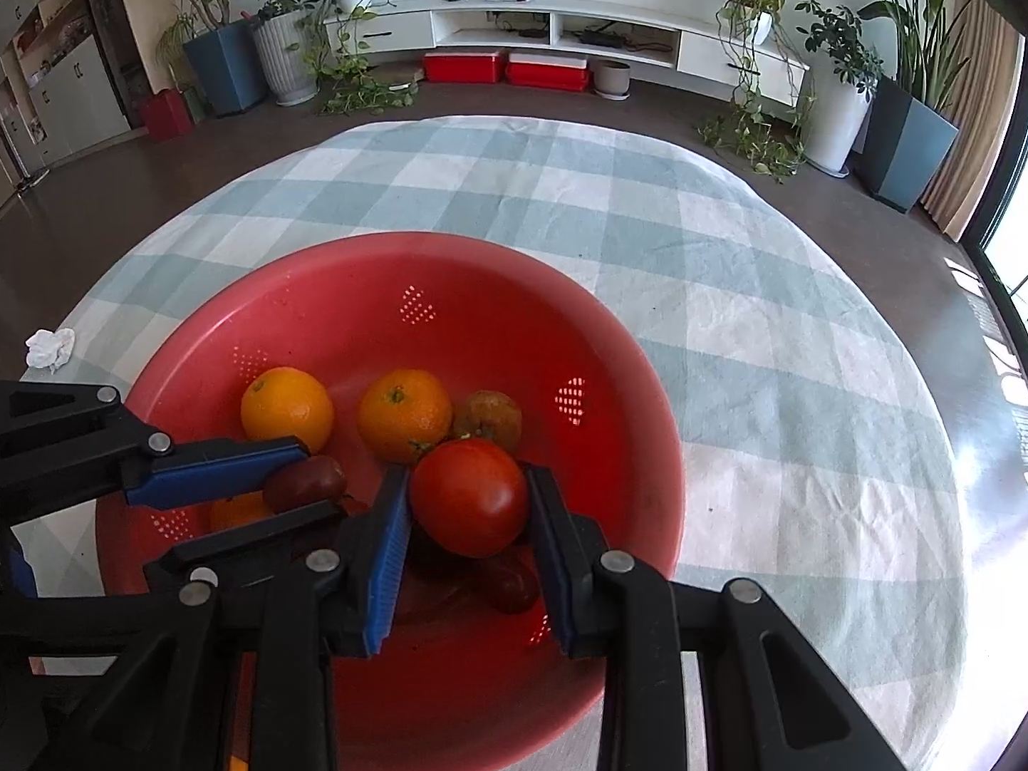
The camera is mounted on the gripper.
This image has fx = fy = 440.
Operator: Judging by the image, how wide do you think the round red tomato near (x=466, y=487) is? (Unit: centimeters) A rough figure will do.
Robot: It measures about 3 cm.
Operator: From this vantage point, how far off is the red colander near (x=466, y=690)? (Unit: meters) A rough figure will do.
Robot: It's 0.10 m away.
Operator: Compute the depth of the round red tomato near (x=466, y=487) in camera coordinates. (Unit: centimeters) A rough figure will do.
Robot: Its depth is about 10 cm.
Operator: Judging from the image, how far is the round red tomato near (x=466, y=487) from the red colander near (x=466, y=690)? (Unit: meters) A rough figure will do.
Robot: I get 0.06 m.
